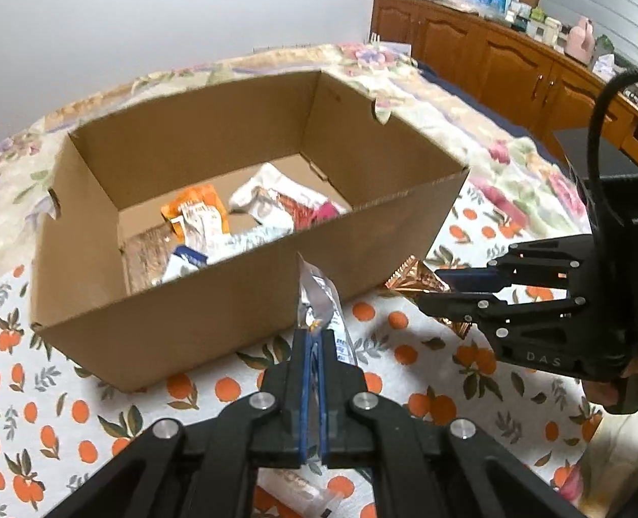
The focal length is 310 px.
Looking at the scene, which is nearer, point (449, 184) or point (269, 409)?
point (269, 409)

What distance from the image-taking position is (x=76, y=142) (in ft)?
0.77

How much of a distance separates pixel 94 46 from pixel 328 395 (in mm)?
1694

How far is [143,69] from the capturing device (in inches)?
45.51

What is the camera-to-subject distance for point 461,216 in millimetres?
371

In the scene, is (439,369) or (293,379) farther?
(439,369)

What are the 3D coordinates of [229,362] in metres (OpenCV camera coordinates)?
(-0.071, 0.083, 0.233)

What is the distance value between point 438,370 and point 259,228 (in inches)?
7.95

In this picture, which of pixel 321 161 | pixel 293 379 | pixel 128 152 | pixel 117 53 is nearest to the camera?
pixel 293 379

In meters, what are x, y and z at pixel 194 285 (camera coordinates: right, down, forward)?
(-0.061, 0.013, 0.145)

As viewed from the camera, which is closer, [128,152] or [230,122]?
[128,152]

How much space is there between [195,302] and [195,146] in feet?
0.79

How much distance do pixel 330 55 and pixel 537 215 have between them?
0.74 metres

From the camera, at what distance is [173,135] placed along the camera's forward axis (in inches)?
11.82

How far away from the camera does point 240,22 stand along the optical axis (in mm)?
1233

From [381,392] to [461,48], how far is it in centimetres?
157.4

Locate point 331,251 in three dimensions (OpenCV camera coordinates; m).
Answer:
(0.008, -0.004, 0.191)

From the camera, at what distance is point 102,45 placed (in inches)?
36.56

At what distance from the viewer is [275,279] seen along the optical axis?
18.1cm

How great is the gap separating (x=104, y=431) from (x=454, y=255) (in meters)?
0.38

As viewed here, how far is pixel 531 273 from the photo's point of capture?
0.18 meters

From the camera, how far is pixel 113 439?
0.573 feet

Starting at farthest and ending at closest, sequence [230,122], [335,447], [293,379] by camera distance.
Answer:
[230,122], [293,379], [335,447]
